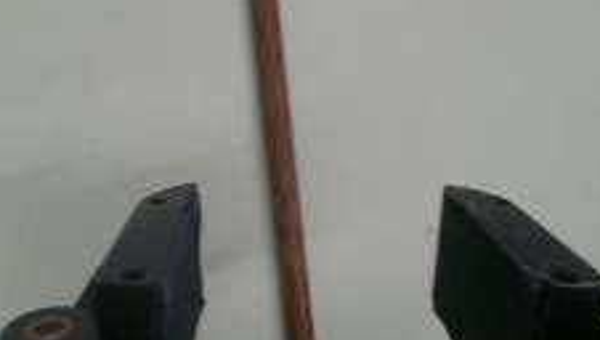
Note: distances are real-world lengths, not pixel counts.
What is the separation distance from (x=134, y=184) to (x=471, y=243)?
0.075 m

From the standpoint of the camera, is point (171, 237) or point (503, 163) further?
point (503, 163)

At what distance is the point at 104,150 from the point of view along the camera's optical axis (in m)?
0.129

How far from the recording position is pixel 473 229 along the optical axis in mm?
95

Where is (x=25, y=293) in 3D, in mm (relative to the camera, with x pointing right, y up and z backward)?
(-56, -25, -112)

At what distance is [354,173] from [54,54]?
8.1 cm

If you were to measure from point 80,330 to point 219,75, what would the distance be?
0.308 ft

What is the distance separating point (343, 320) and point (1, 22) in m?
0.106

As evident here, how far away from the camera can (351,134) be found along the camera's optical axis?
162 mm

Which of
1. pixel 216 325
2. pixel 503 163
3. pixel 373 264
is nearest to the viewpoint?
pixel 216 325

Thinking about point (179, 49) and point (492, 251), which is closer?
point (492, 251)

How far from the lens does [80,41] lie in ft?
0.444

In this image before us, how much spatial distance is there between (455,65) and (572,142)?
0.052 metres

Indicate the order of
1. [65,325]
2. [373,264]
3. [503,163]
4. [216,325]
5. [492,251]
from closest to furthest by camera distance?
[65,325] < [492,251] < [216,325] < [373,264] < [503,163]

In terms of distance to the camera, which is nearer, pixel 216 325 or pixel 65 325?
pixel 65 325

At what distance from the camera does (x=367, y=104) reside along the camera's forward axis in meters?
0.168

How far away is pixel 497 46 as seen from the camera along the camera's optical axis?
202 mm

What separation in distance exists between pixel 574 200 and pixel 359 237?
8.6 centimetres

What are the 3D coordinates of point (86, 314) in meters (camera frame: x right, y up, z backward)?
(-0.027, -0.018, -0.069)

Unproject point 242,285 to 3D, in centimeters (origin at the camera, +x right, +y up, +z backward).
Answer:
(-1.4, -2.7, -13.3)

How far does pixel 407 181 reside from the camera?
0.544 feet

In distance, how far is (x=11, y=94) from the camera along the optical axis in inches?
4.89

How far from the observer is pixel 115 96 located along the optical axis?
13.5cm
